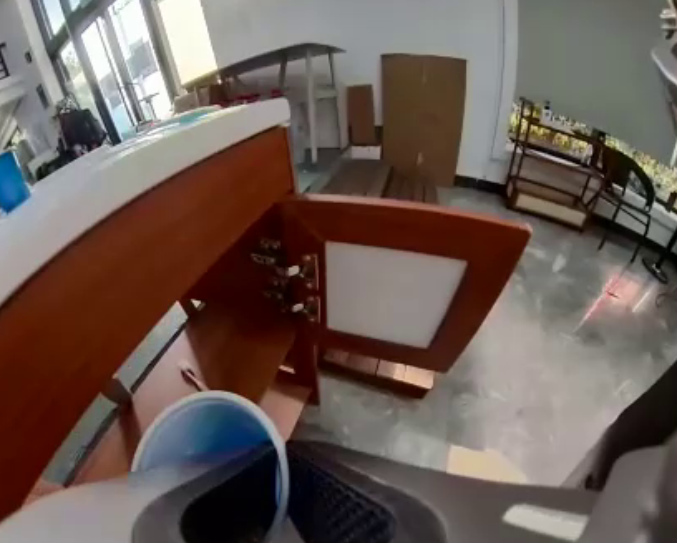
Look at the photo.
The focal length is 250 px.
Q: Point (x=287, y=156): less than 10 cm from camera? (Y/N)
A: N.
Q: How far is point (x=259, y=326) from me, looking through this camera? Answer in cm.
A: 44.2 cm.
Q: How far would I have to move to get from point (x=488, y=415) to point (x=468, y=243) in a straight line? Answer in cm.
A: 74.1 cm.
Q: please estimate depth for point (x=488, y=415)
Answer in cm.
A: 70.3 cm.
Q: Depth estimate for point (x=500, y=321), please. Answer in cm.
A: 101.6 cm.
Q: Out of point (x=292, y=120) and point (x=236, y=347), which one is the farther away?
A: Point (x=292, y=120).
Q: What's the distance to point (x=468, y=243) from the camera position? Answer in cm.
A: 27.0 cm.
